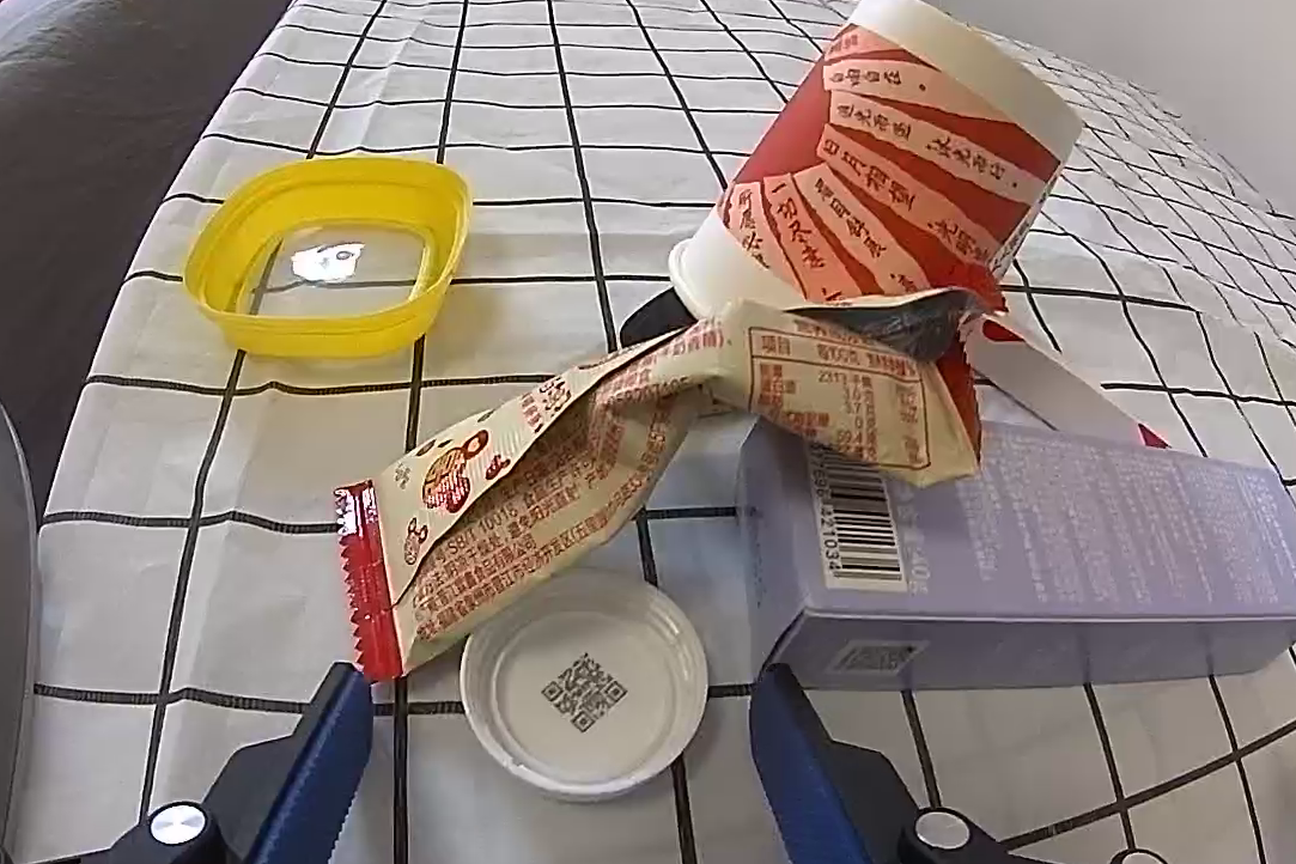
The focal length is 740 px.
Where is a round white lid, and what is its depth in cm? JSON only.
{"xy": [585, 687], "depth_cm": 12.6}
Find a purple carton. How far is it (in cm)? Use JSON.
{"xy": [1103, 563], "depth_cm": 10.7}
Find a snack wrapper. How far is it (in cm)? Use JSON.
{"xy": [505, 498], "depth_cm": 11.6}
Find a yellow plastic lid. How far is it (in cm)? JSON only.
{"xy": [352, 190], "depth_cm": 19.2}
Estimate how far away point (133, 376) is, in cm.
15.8
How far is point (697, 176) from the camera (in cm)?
22.6
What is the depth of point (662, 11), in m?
0.34
